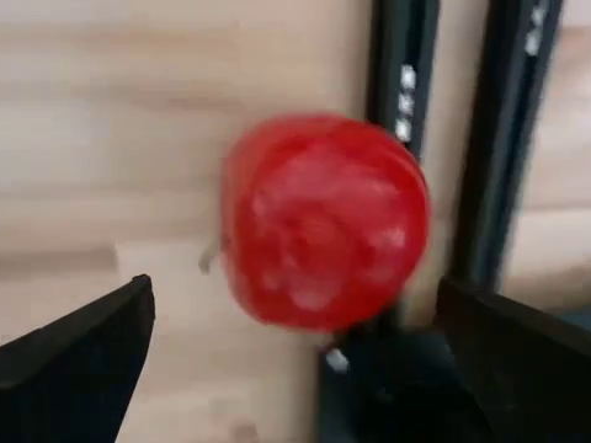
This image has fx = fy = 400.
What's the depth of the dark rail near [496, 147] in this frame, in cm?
The dark rail near [496, 147] sits about 18.9 cm away.
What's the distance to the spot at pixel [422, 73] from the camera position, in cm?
16.7 cm from the camera.
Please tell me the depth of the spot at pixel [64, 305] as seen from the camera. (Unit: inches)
The depth is 7.1 in.
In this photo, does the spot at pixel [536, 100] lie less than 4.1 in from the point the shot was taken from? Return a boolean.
false
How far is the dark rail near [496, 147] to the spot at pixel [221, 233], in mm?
133 mm
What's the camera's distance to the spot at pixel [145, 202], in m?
0.173 m, roughly.
